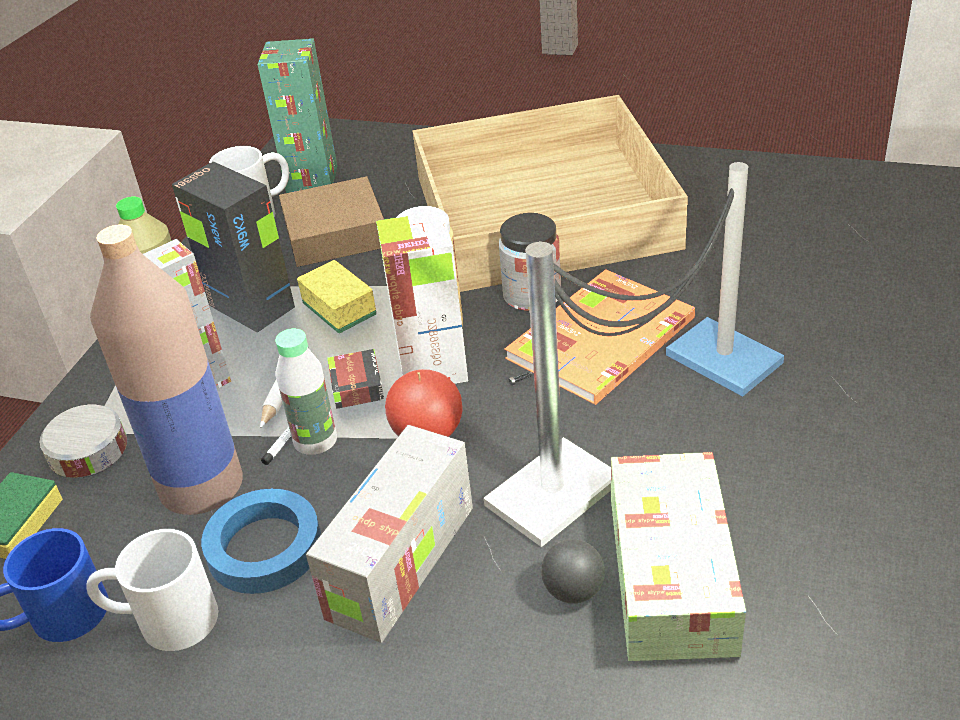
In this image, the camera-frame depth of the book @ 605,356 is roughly 1.25 m.
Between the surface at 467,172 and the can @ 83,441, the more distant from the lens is the surface at 467,172.
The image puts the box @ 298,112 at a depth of 1.52 m.
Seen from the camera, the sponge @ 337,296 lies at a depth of 1.33 m.
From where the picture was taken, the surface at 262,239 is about 1.31 m away.
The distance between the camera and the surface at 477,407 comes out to 1.23 m.
